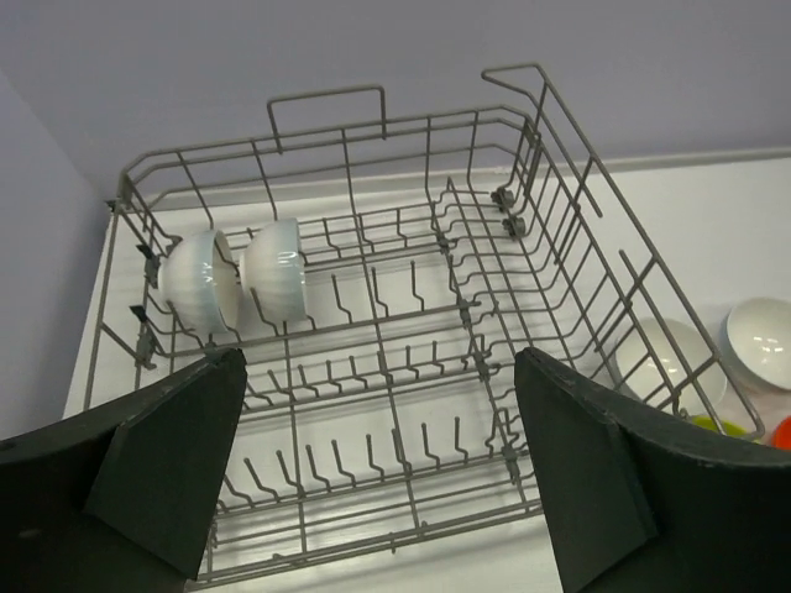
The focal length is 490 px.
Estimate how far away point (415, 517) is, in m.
0.469
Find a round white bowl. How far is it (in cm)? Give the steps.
Position in the image: (757, 349)
Edges: (757, 298), (757, 388)
Apparent span = 388 - 298 = 90 px
True span ~ 10.7 cm
Depth = focal length * true span / apparent span = 490 * 10.7 / 90 = 58.3 cm
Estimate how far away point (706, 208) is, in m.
0.709
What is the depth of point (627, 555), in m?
0.078
